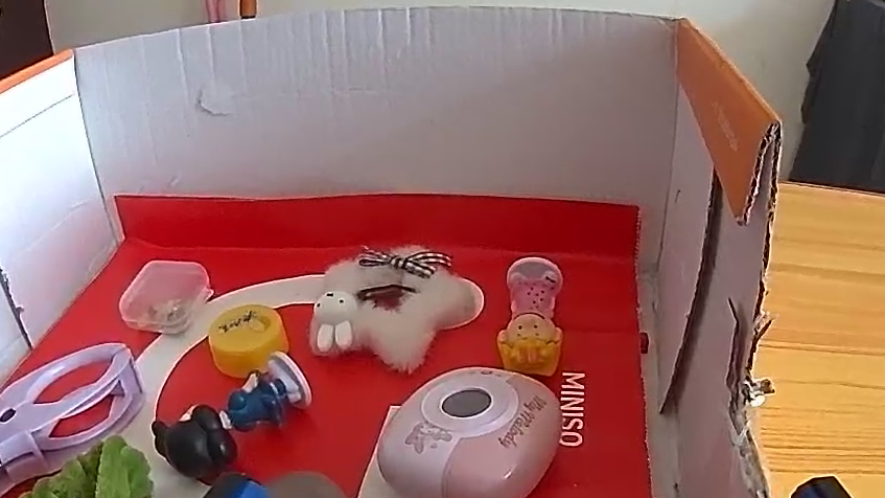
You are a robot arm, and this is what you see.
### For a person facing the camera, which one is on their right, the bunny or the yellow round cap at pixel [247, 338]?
the yellow round cap

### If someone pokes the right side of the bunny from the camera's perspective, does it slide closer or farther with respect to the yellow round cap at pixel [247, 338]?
closer

